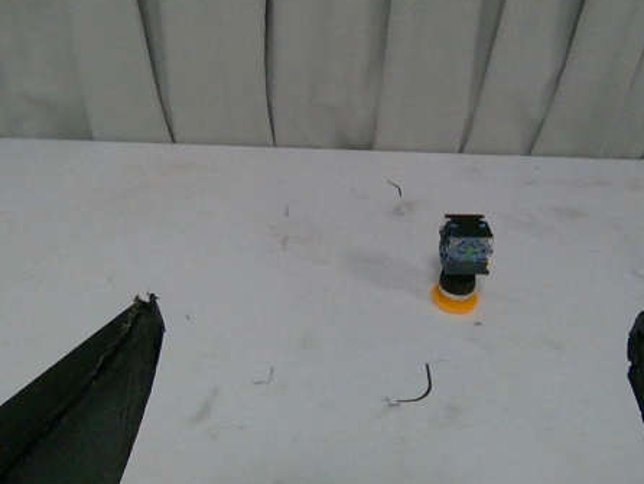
[request] Does the yellow cap at (445,302) appear on the right-hand side relative to the gripper? Yes or no?
[reply] Yes.
[request] Camera-to-yellow cap at (445,302) range? A rough figure will do.
[reply] 471 mm.
